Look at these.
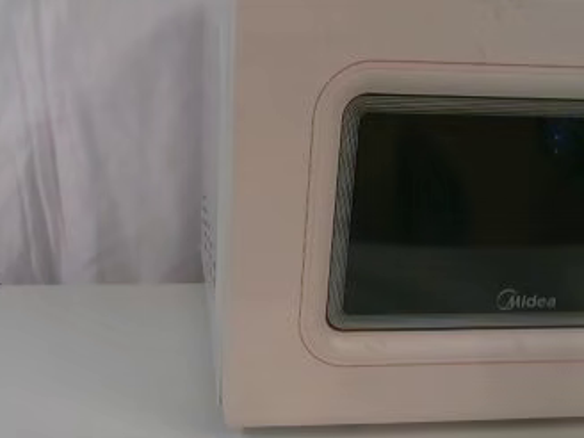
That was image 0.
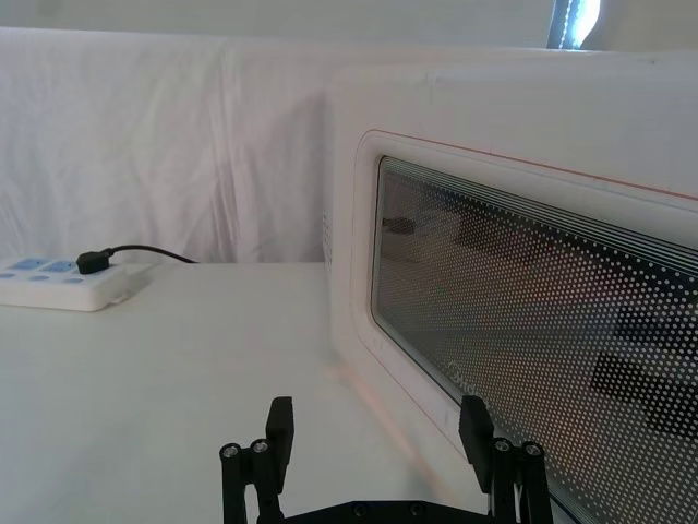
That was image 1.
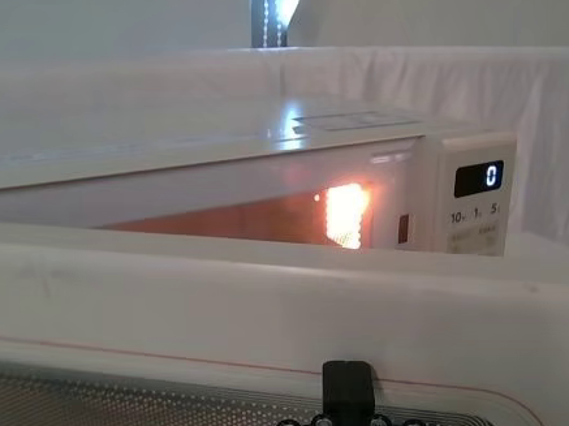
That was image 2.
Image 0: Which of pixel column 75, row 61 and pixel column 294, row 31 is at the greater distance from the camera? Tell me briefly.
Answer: My answer is pixel column 75, row 61.
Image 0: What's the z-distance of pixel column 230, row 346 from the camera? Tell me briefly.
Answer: The camera is 369 millimetres from pixel column 230, row 346.
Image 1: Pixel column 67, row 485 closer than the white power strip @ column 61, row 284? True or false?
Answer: True.
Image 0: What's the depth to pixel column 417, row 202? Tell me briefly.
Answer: Close to 366 millimetres.
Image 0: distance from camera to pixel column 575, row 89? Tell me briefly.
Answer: 354 millimetres from the camera.
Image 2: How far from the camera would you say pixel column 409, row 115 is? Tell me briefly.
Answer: It's 455 millimetres away.
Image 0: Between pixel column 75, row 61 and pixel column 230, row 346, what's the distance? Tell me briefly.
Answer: Looks like 371 millimetres.
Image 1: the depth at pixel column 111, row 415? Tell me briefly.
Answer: The camera is 332 millimetres from pixel column 111, row 415.
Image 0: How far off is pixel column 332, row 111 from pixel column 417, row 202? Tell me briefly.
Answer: My estimate is 68 millimetres.
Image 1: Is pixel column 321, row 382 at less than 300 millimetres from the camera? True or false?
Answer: False.
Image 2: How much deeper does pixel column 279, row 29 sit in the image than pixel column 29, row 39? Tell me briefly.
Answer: Estimated 139 millimetres.
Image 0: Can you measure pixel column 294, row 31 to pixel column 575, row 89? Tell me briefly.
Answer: Best guess: 141 millimetres.
